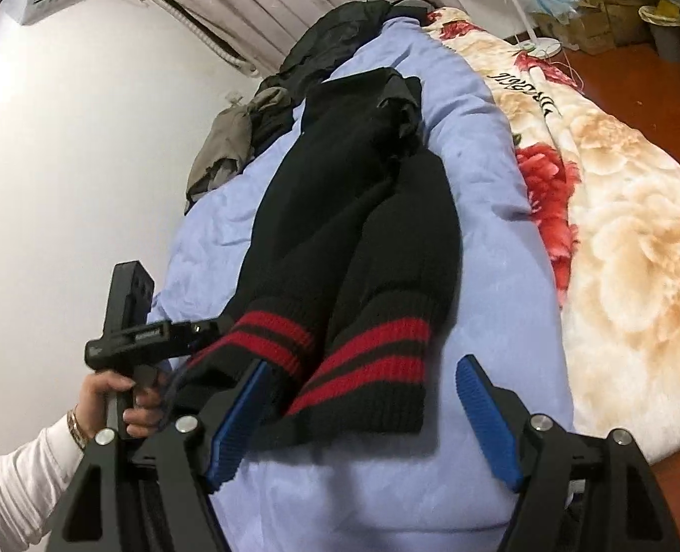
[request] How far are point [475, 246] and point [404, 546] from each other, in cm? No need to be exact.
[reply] About 17 cm, straight-line.
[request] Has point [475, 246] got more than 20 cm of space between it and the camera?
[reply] nope
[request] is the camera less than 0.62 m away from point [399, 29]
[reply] nope
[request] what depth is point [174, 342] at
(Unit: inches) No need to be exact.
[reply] The camera is 10 in from point [174, 342].
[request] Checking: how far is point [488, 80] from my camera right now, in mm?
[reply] Maybe 447 mm.
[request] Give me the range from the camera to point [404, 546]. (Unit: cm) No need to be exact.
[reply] It's 11 cm away.
